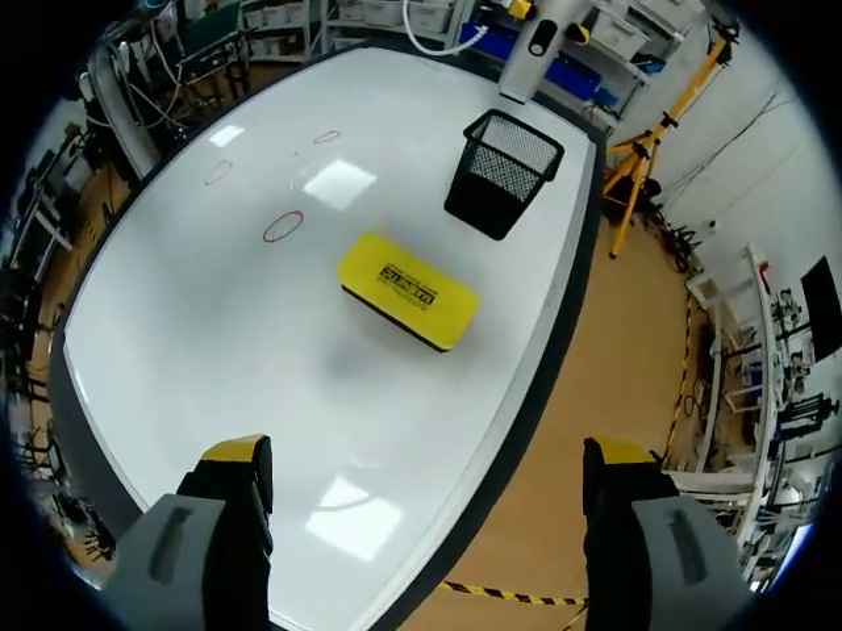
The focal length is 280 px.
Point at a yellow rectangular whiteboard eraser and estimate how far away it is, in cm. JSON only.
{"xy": [428, 303], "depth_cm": 20.7}
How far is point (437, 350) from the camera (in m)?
0.221
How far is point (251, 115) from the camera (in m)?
0.286
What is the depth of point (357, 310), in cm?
22.3
